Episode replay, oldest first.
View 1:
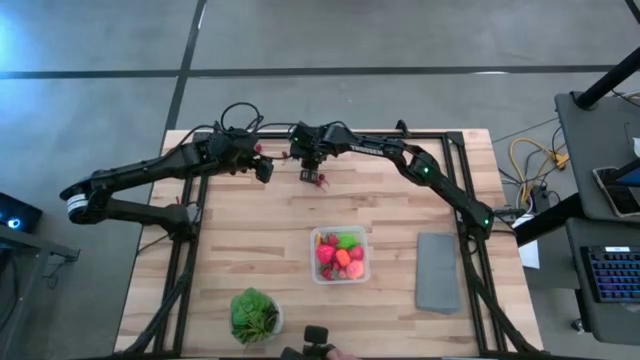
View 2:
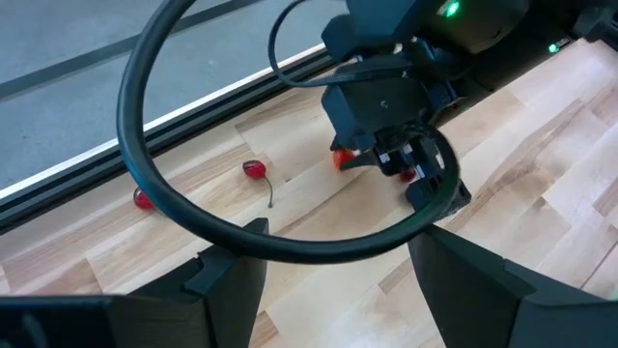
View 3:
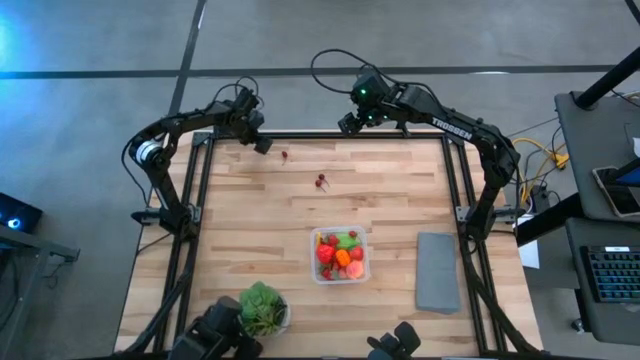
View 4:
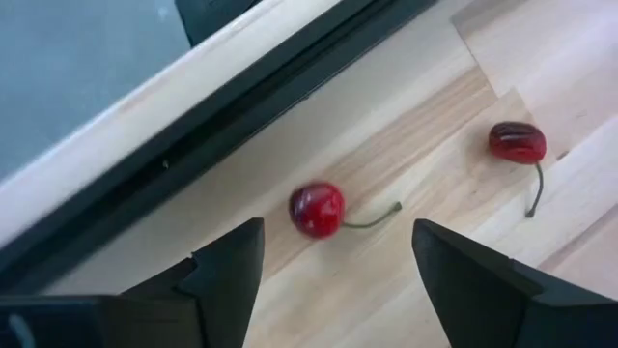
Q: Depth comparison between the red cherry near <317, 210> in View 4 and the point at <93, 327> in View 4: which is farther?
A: red cherry near <317, 210> in View 4
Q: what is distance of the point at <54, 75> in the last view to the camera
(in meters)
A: 0.396
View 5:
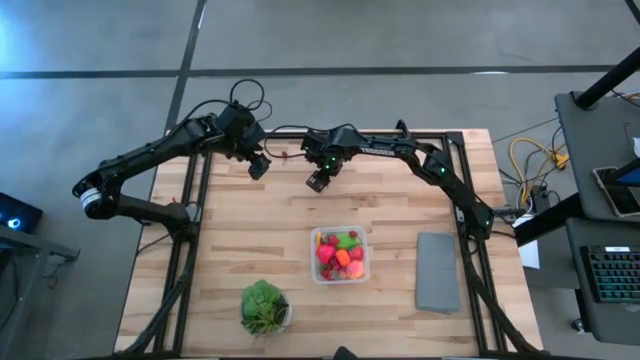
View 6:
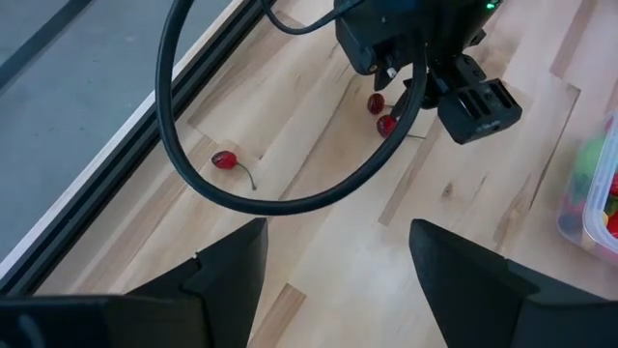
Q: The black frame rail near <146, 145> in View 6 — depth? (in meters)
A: 0.308
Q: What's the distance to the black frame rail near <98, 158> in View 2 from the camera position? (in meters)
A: 0.293
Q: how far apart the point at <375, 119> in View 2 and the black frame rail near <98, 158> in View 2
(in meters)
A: 0.262
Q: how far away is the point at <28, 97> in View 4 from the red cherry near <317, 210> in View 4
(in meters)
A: 0.465
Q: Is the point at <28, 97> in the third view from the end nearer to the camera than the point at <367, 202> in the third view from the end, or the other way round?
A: point at <367, 202> in the third view from the end
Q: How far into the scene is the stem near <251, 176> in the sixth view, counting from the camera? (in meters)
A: 0.315
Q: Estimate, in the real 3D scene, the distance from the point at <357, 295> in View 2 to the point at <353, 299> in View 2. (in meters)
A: 0.005
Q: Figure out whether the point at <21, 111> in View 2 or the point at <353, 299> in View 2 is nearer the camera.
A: point at <353, 299> in View 2
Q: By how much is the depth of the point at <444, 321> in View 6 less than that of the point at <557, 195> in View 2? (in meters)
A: 0.276
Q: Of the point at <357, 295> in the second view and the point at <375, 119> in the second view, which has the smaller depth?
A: point at <375, 119> in the second view
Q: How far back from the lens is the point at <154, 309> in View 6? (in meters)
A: 0.043
